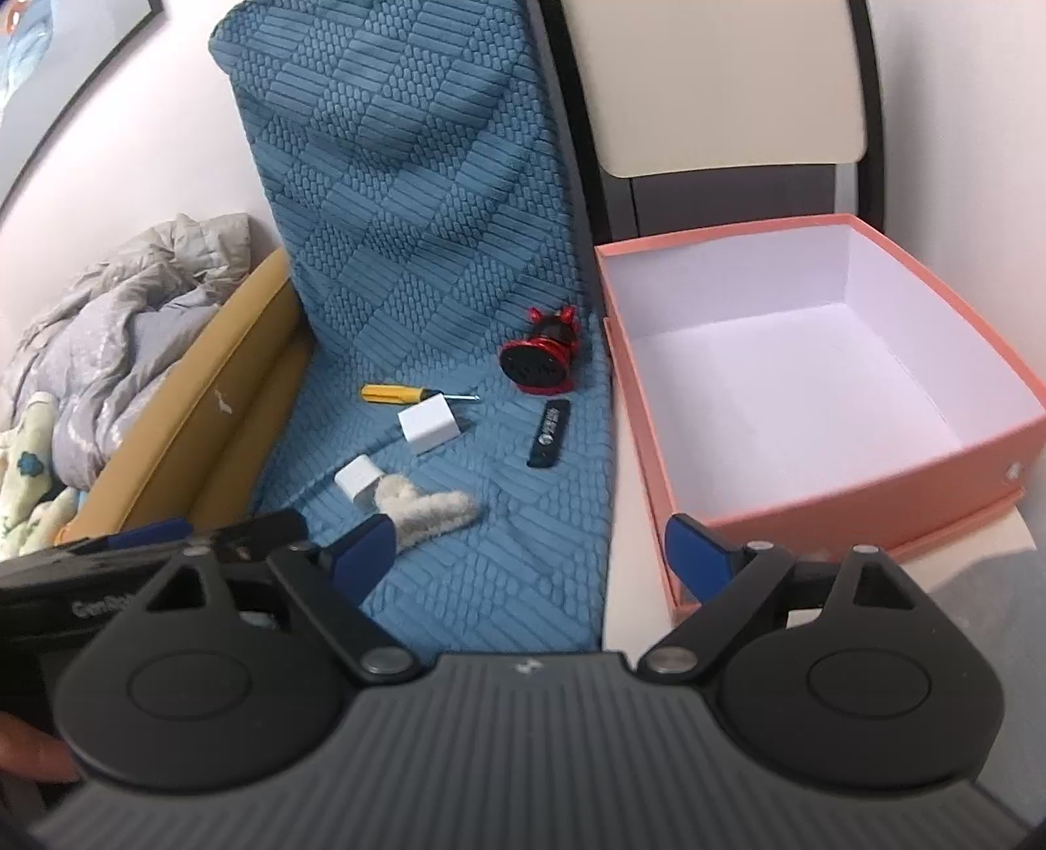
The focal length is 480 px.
(1) Where would you grab the pink storage box at pixel [818, 399], its right or left side, to pull it in toward the middle of the image?
Solution: left
(2) Suppose the pink storage box at pixel [818, 399] gets flicked horizontally so it leaves the picture as soon as possible. Does it go left or right?
Solution: right
